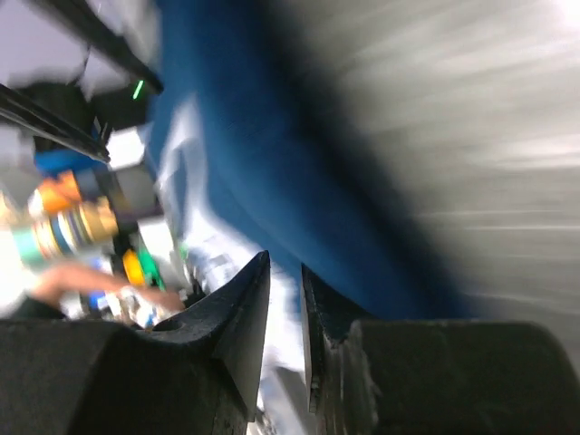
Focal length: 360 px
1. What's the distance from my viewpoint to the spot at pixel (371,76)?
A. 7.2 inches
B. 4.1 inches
B
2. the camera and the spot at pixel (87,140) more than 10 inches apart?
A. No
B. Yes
A
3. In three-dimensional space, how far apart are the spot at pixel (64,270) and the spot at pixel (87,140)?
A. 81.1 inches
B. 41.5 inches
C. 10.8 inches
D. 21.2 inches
B
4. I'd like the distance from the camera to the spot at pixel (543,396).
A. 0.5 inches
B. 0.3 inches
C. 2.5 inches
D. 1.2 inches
D
